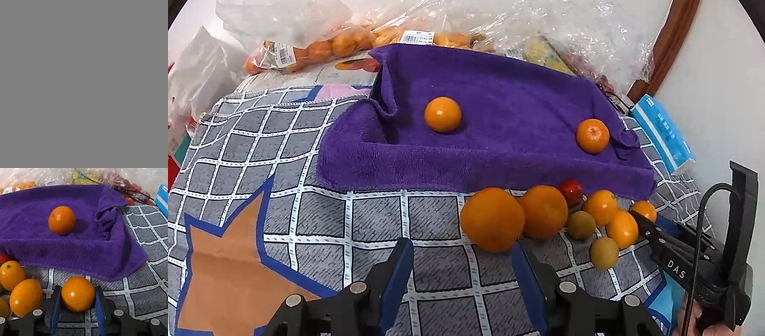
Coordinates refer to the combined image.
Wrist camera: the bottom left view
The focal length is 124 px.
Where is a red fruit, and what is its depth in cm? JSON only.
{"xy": [2, 258], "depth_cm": 13.6}
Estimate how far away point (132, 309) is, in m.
0.100
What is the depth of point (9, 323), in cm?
6.5
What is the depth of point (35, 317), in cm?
7.1
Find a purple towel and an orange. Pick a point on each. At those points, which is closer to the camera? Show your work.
Purple towel: pixel (43, 234), depth ≈ 18.7 cm
Orange: pixel (77, 294), depth ≈ 9.8 cm
Depths: 9.8 < 18.7
Closer: orange
